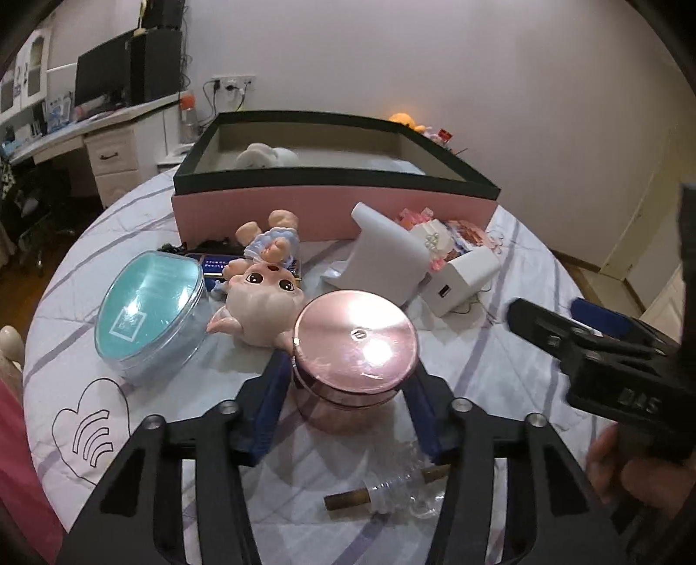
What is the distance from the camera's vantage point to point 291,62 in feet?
3.098

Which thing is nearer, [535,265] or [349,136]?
[535,265]

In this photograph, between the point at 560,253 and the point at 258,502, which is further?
the point at 560,253

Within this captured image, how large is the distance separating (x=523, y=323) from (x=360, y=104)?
4.529 ft

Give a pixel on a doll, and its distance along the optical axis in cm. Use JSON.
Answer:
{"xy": [261, 296], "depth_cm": 11.7}

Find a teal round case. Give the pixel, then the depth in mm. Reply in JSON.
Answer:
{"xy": [148, 304], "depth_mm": 100}

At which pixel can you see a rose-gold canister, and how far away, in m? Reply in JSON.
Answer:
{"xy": [355, 343], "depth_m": 0.091}

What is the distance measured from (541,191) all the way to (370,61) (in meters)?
1.426

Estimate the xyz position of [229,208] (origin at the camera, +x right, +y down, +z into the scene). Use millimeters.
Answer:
(-74, -52, 162)

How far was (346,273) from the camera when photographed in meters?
0.157

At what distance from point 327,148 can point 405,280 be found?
0.943 feet

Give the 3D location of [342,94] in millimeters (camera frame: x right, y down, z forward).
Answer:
(8, -954, 1084)

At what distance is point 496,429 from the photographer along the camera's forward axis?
0.065 meters

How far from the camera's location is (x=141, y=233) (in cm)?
17.5

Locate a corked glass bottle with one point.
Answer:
(392, 491)

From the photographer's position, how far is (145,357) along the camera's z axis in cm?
8.8

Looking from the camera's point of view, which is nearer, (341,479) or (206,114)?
(341,479)

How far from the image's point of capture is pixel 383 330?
0.096 m

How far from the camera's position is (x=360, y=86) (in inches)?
41.55

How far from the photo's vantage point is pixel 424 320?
0.165 m

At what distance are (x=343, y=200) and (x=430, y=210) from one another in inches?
2.73
